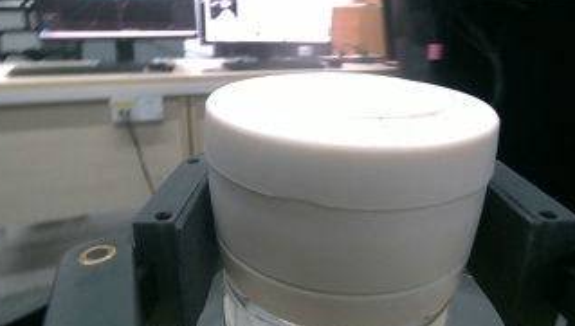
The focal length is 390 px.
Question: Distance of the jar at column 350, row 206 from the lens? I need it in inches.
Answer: 2.4

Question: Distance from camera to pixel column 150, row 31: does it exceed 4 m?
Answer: no

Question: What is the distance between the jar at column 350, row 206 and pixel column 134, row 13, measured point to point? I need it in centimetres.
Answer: 180.8

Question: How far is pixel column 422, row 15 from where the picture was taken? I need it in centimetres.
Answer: 135.2

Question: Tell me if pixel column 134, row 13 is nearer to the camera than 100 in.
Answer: yes

